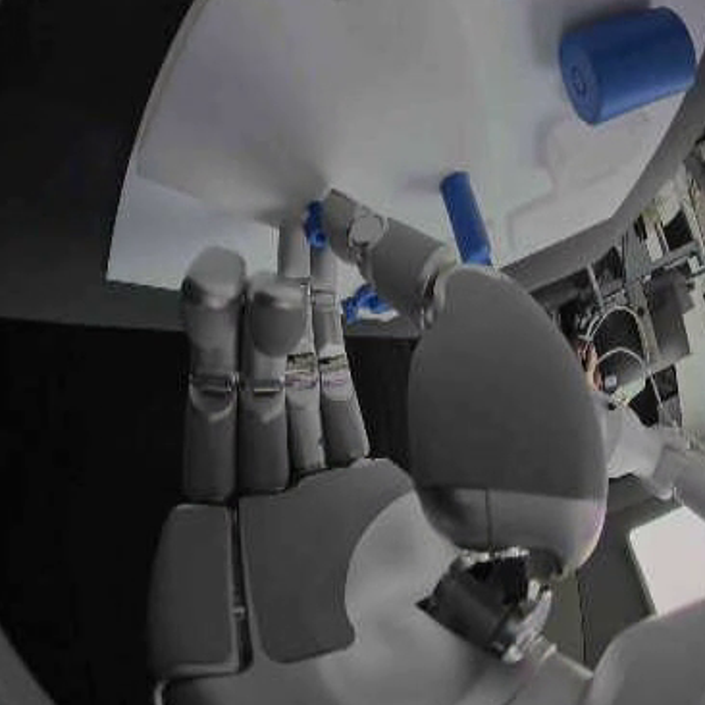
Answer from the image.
<question>How far is the board at (399, 66) from me, looking through this camera?
[A] 6.8 cm [B] 10.6 cm</question>
<answer>A</answer>
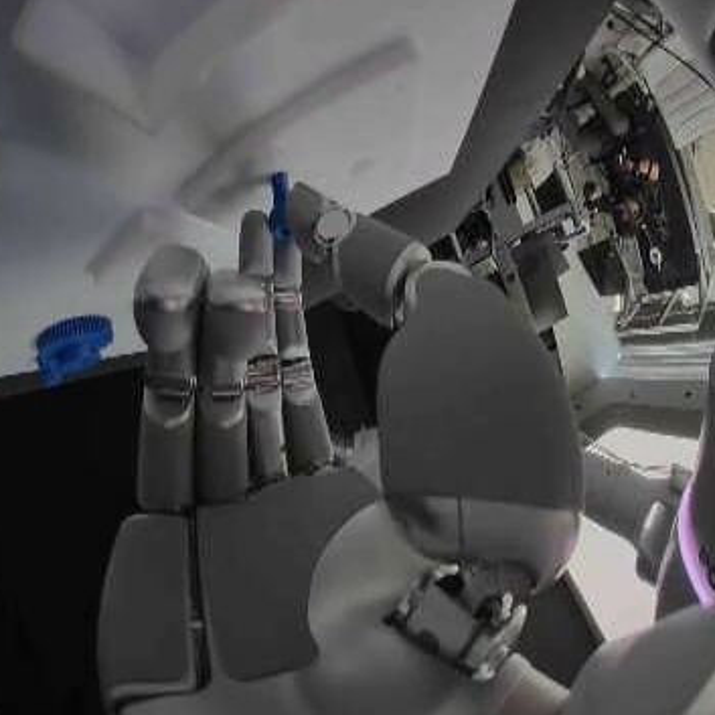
<question>How far is pixel (248, 104) from me, looking through this camera?
[A] 3.8 cm [B] 7.1 cm</question>
<answer>B</answer>
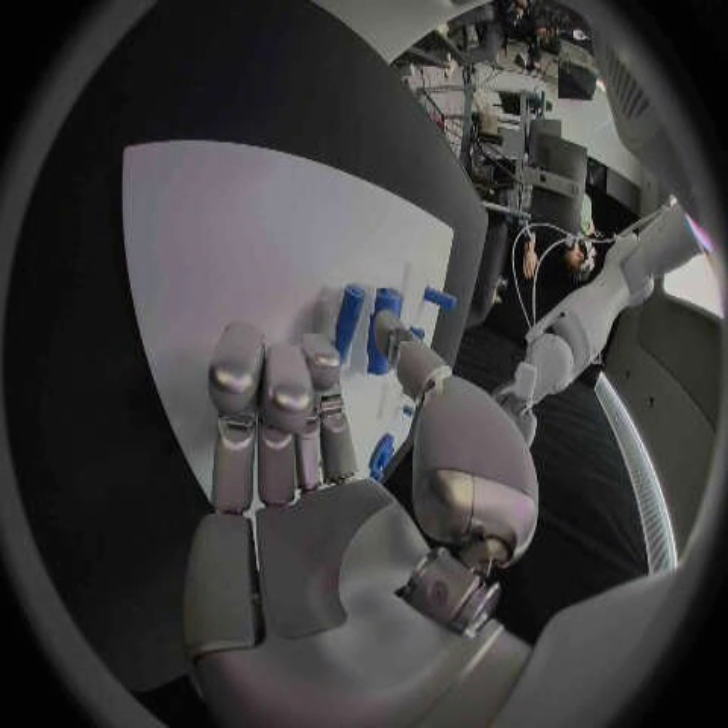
<question>How far is the blue cylinder at (389, 302) from me, looking through this camera?
[A] 25.7 cm [B] 42.5 cm [C] 15.6 cm [D] 70.2 cm</question>
<answer>C</answer>
